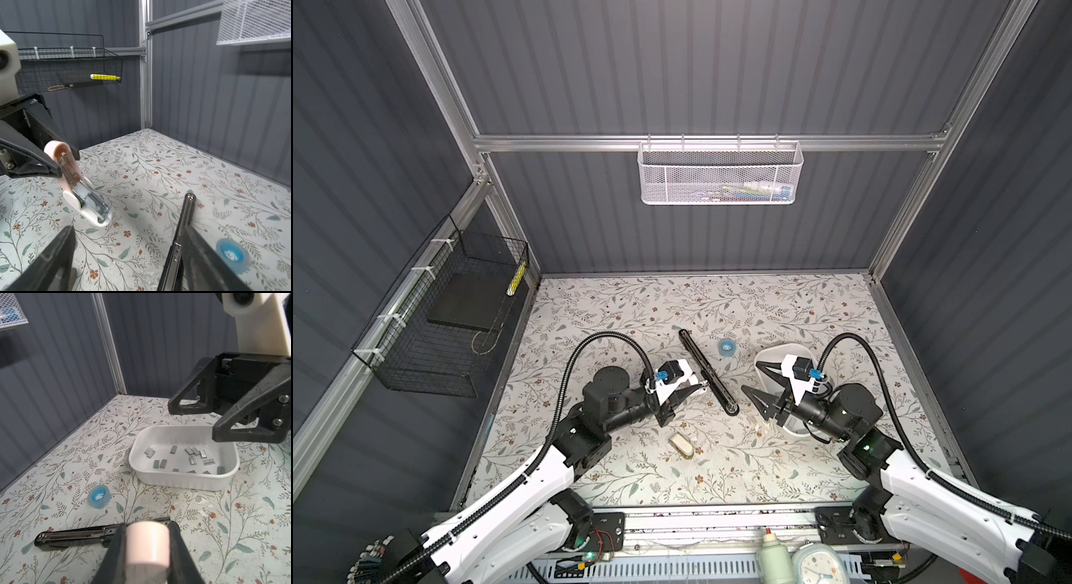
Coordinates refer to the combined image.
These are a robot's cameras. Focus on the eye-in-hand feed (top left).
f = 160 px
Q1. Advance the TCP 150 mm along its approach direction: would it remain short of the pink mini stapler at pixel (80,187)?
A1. No

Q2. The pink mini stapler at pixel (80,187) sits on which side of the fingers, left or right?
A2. Left

